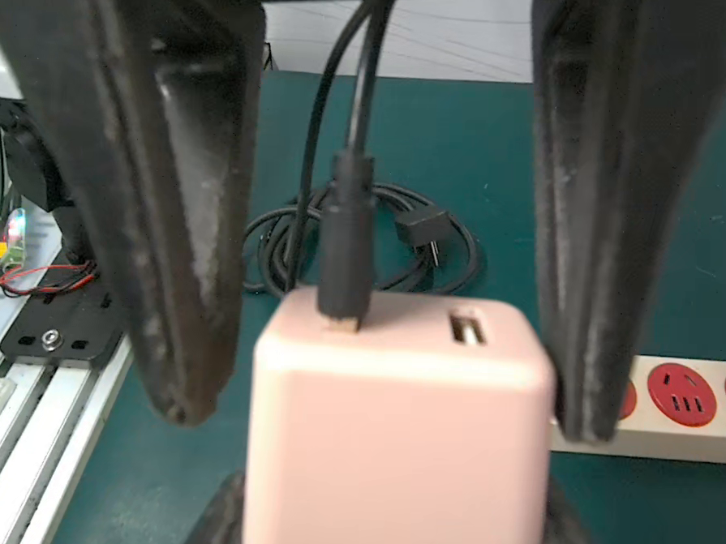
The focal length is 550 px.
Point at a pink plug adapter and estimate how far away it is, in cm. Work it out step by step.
Pixel: (398, 415)
Opposite edges: (247, 476), (545, 498)
Apparent size = √((545 − 247)² + (498 − 476)²) = 299 px
Actual size ≈ 4.0 cm
Depth = focal length × actual size / apparent size = 550 × 4.0 / 299 = 7.4 cm
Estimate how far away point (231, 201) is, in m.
0.097
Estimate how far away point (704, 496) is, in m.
0.318
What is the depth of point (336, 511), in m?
0.072
